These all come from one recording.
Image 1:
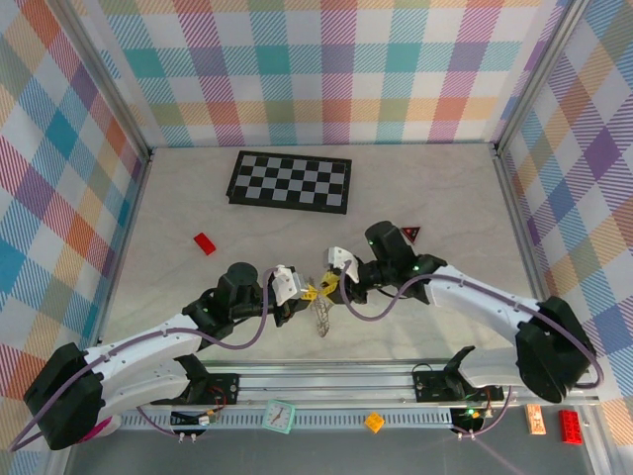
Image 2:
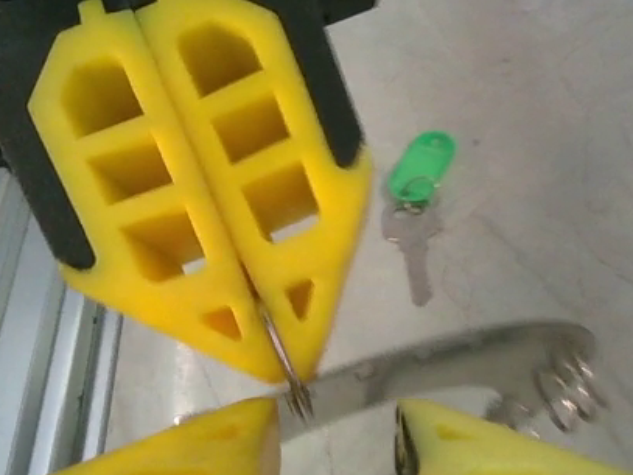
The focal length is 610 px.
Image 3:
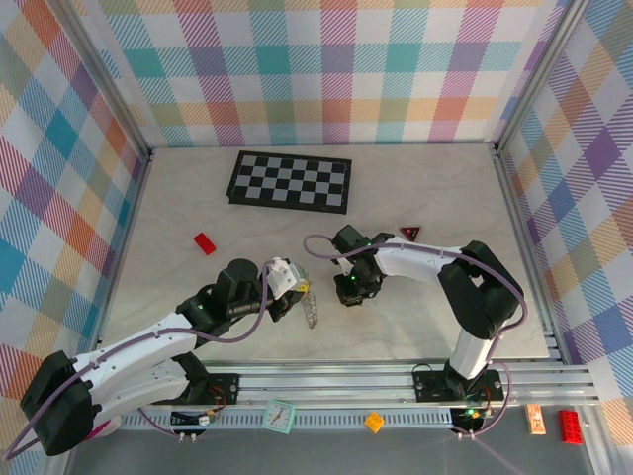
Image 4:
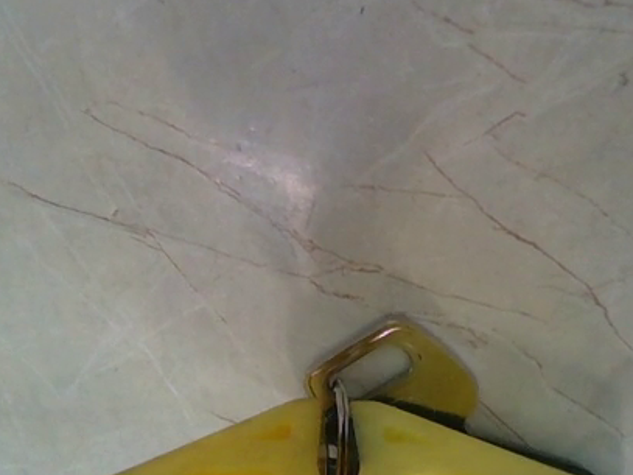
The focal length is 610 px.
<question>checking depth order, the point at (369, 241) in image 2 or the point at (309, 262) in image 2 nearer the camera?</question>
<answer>The point at (309, 262) in image 2.</answer>
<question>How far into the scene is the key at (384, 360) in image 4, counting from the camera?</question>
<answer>About 9.4 cm.</answer>
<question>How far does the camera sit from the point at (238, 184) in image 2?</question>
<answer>About 9.1 cm.</answer>
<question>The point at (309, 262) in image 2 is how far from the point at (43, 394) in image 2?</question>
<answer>About 22.6 cm.</answer>
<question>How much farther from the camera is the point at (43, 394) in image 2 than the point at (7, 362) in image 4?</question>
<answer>15.3 cm.</answer>
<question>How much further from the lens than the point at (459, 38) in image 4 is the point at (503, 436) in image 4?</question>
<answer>About 2.3 cm.</answer>
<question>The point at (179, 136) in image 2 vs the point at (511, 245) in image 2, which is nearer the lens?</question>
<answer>The point at (179, 136) in image 2.</answer>
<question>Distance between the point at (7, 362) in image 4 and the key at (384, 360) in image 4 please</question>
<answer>About 7.6 cm.</answer>
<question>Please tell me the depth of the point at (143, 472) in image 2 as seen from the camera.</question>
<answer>About 7.3 cm.</answer>
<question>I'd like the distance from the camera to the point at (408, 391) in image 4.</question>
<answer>About 9.5 cm.</answer>
